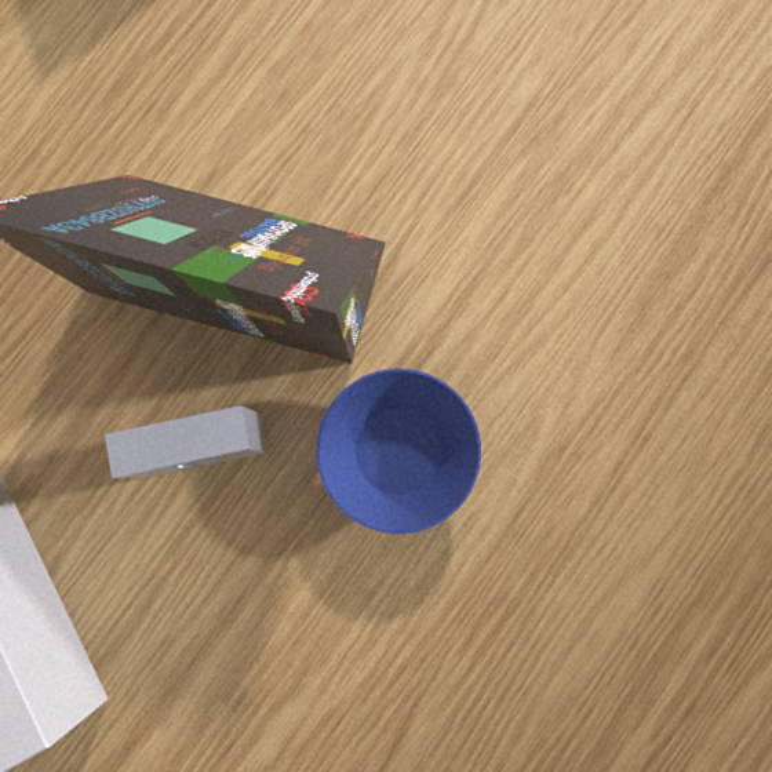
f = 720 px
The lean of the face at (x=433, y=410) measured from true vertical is 35°.
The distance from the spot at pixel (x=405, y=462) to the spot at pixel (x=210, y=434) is 4.0 inches.
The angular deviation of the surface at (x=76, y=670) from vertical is 0°.
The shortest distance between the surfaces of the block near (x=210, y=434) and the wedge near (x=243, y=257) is 1.5 inches.
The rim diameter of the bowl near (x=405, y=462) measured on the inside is 3.0 inches.
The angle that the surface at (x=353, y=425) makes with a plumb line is 35°.
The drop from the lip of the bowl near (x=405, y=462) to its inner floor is 1.0 inches.
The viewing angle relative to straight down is 7°.
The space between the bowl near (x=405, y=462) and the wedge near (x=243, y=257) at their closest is 0.5 inches.
